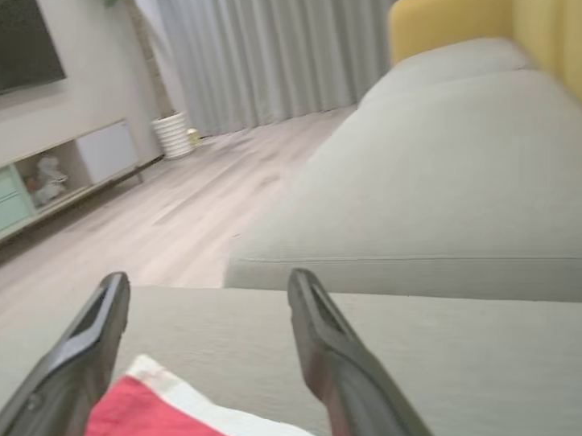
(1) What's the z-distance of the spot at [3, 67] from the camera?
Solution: About 2.211 m.
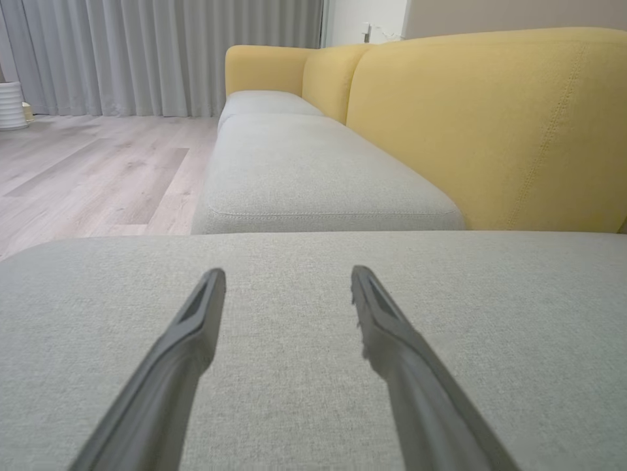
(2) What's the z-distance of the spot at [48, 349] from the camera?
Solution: About 0.228 m.
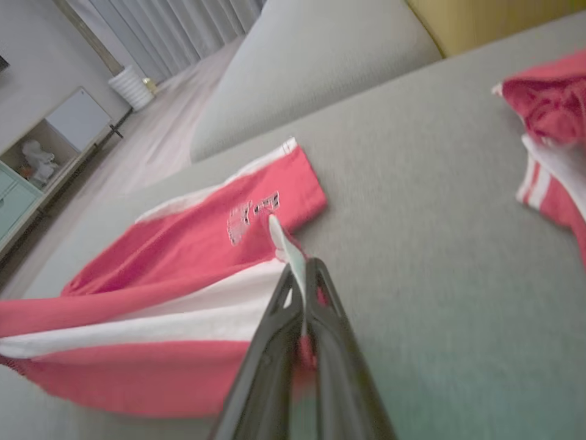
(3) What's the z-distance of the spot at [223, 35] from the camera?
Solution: About 3.517 m.
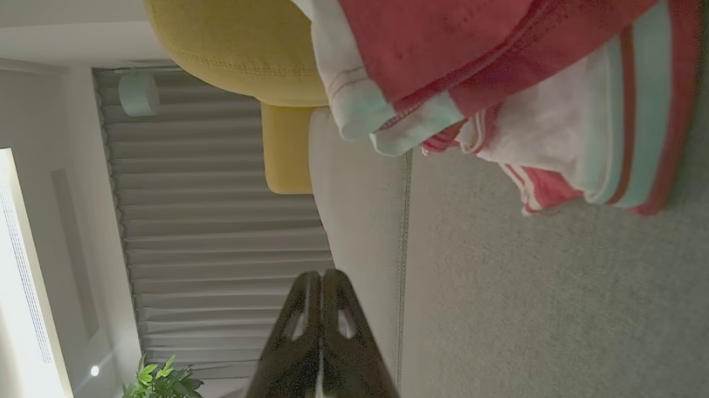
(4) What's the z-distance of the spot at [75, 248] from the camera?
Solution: About 3.517 m.
